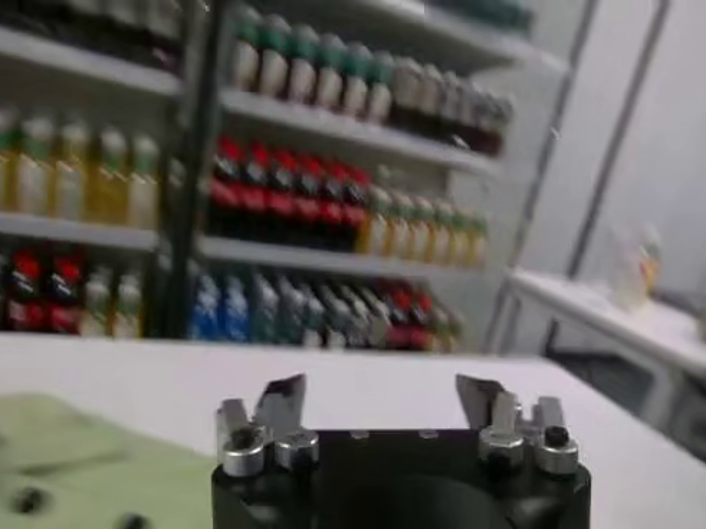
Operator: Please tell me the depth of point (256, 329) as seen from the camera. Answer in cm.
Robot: 129.4
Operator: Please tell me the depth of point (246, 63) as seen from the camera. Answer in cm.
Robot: 114.1
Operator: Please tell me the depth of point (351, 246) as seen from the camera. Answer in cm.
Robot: 137.0
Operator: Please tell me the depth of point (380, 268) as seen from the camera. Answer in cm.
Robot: 136.8
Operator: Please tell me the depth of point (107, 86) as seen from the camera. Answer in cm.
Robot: 126.9
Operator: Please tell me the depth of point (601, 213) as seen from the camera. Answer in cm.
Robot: 246.8
